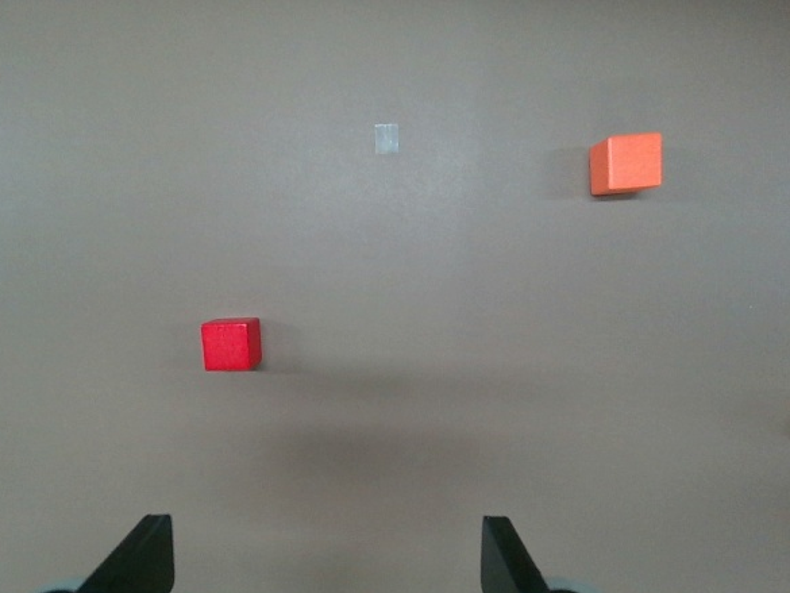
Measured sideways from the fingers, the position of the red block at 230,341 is 13 centimeters to the left.
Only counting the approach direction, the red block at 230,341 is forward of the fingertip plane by 37 centimeters.
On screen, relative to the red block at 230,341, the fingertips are lower.
